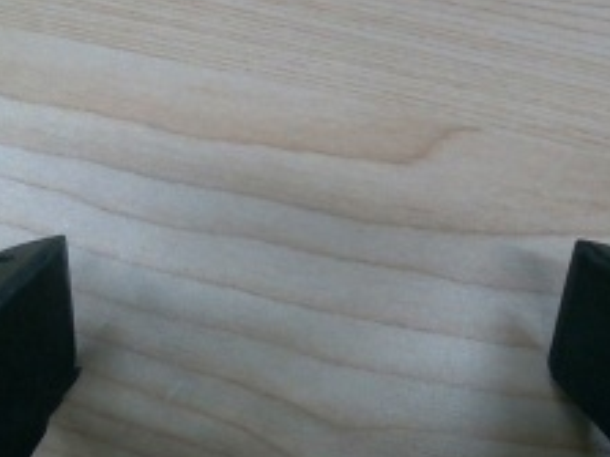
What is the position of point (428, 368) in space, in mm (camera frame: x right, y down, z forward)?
(20, 24, 101)

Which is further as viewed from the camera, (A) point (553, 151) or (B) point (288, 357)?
(A) point (553, 151)

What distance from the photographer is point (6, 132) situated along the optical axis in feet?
0.39

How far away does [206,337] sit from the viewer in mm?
101

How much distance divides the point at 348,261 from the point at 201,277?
0.03 m

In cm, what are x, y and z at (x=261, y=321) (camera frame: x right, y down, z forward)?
(-0.8, 1.6, 10.3)

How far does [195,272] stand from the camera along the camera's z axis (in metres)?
0.11

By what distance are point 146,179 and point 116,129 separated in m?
0.01

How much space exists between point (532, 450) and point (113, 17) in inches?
4.87

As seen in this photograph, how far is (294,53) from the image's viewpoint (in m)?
0.14

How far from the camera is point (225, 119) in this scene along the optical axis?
0.407ft

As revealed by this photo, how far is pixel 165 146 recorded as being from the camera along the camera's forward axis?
12.0cm

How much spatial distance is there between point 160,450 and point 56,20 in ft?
0.33

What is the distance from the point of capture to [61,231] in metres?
0.11

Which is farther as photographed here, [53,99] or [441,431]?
[53,99]

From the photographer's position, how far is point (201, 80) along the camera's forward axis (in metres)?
0.13

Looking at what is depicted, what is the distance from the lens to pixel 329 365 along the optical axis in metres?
0.10

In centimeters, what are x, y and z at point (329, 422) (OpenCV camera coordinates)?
(0.4, 3.1, 9.6)

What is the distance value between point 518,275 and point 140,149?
0.251ft

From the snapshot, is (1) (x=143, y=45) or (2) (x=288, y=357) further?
(1) (x=143, y=45)

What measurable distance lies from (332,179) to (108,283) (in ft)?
0.15

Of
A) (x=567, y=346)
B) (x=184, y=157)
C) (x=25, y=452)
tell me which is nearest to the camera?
(x=25, y=452)

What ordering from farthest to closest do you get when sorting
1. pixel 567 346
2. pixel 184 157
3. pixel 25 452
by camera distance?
pixel 184 157 > pixel 567 346 > pixel 25 452
